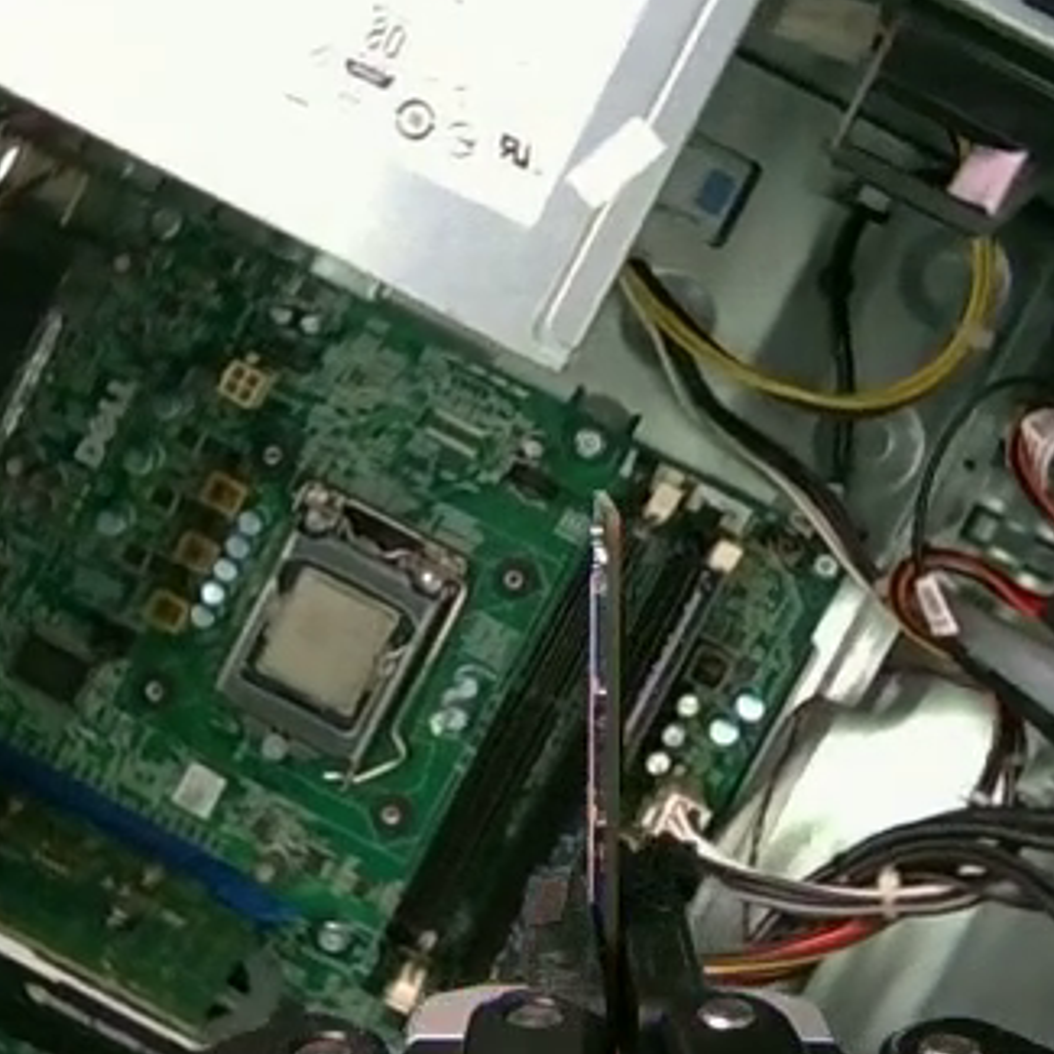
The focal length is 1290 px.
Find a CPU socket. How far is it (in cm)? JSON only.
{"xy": [351, 617], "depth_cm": 35.2}
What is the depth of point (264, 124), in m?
0.211
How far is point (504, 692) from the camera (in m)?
0.356
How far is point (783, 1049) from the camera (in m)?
0.105
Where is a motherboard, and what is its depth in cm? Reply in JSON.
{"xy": [209, 741], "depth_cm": 36.1}
